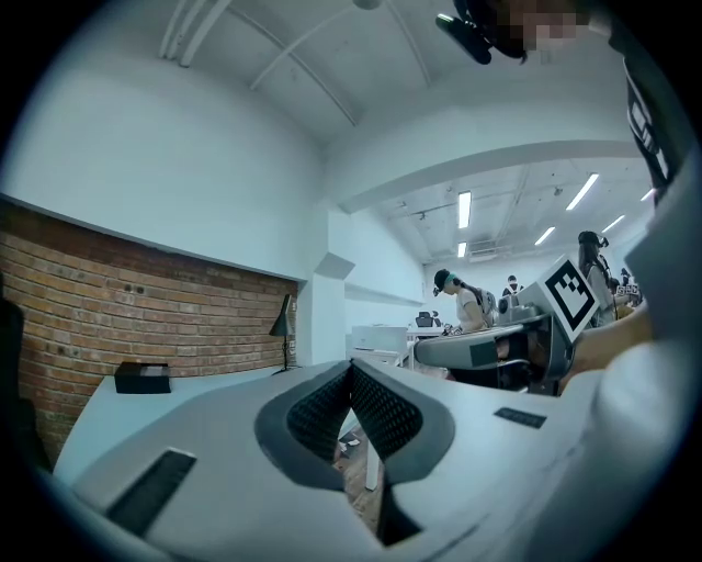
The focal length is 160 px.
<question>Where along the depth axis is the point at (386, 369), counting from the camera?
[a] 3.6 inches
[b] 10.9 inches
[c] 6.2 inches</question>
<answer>[a] 3.6 inches</answer>
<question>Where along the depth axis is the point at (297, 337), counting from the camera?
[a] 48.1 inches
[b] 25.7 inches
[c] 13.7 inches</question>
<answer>[a] 48.1 inches</answer>
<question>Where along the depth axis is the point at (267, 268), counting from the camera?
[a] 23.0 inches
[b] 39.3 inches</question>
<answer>[b] 39.3 inches</answer>
